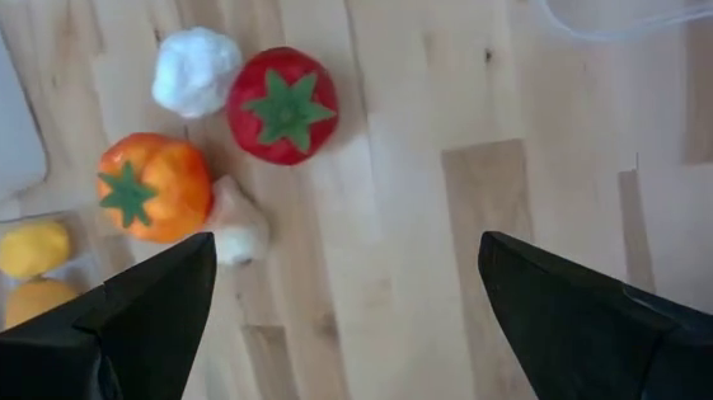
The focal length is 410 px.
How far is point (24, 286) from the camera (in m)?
0.350
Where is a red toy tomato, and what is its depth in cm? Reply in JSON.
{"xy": [282, 99], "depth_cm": 21.8}
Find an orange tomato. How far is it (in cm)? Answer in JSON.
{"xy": [155, 192], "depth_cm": 26.0}
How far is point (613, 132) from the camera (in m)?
0.220
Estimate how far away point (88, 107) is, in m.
0.346
